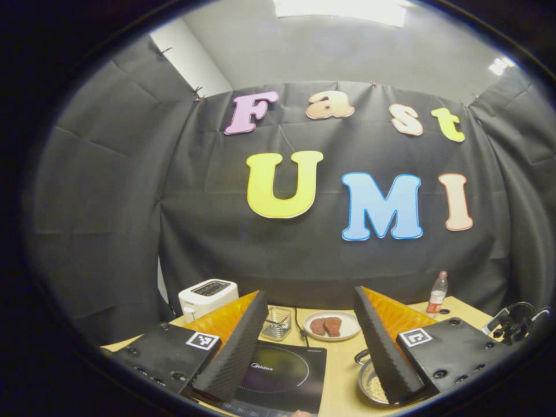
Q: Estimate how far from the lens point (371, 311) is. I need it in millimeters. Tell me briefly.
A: Point (371, 311) lies at roughly 94 mm from the camera.
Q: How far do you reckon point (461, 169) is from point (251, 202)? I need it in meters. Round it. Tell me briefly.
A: The distance from point (461, 169) to point (251, 202) is 1.15 m.
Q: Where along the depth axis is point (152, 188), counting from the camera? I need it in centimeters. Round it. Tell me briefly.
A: The camera sees point (152, 188) at a depth of 84 cm.
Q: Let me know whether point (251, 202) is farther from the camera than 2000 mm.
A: nope
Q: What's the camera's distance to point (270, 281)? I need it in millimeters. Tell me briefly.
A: Seen from the camera, point (270, 281) lies at a depth of 748 mm.
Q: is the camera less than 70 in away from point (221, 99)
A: yep
